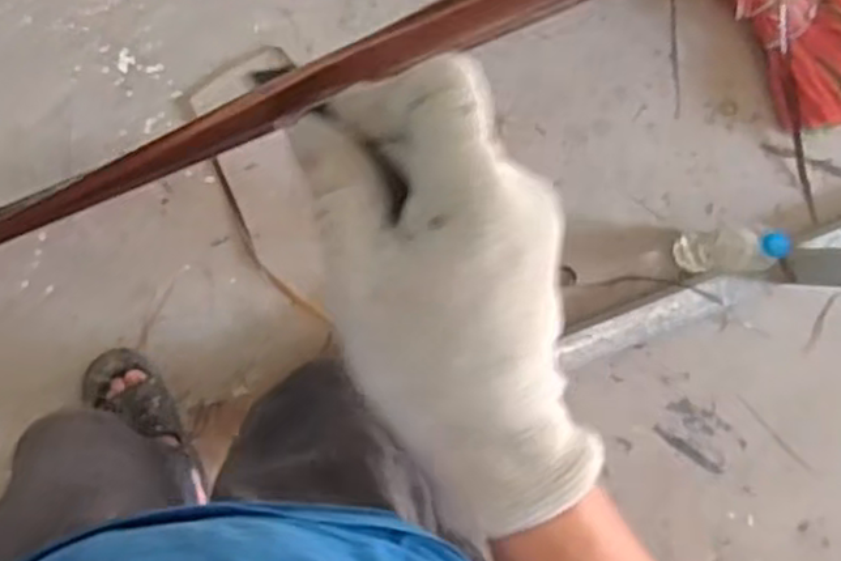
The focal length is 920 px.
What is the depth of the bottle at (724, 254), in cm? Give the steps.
Endpoints: (670, 251), (792, 249)
Real size ~ 17.3 cm
Size in the image = sqrt((792 - 670)**2 + (251 - 249)**2) = 122 px
Distance = focal length * real size / size in the image = 920 * 17.3 / 122 = 130.5 cm
